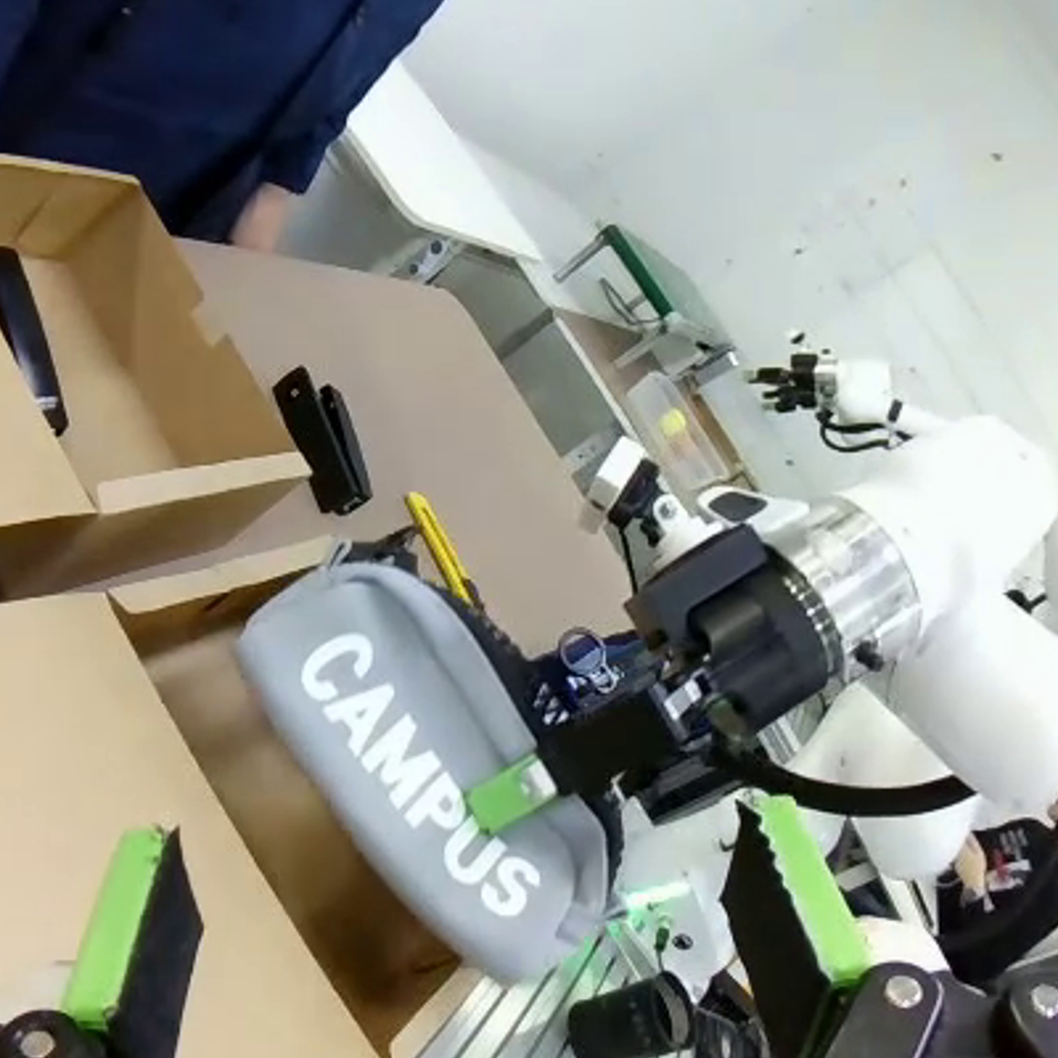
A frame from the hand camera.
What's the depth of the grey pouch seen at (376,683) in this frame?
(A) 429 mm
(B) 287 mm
(A)
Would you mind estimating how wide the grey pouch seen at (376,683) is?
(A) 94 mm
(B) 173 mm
(A)
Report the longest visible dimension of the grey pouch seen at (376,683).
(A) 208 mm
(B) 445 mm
(A)
